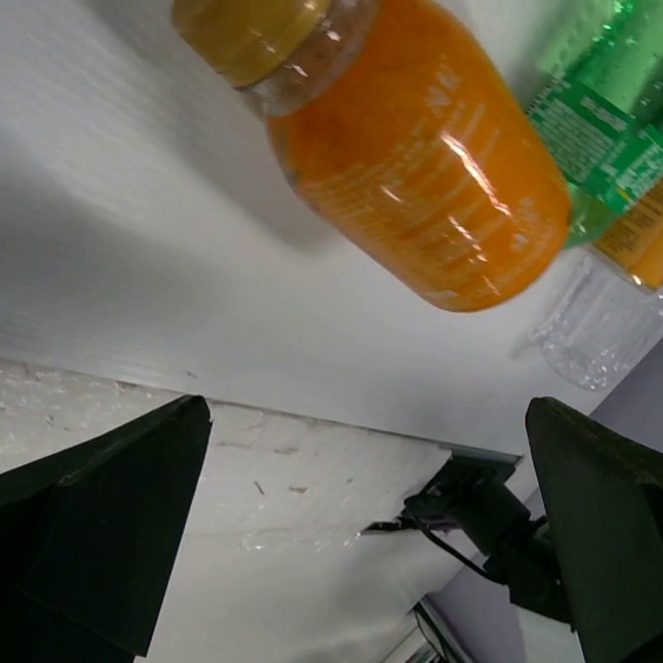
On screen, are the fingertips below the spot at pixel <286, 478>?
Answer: no
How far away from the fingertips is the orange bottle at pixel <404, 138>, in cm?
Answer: 6.8
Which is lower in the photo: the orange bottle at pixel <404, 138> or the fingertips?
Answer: the fingertips
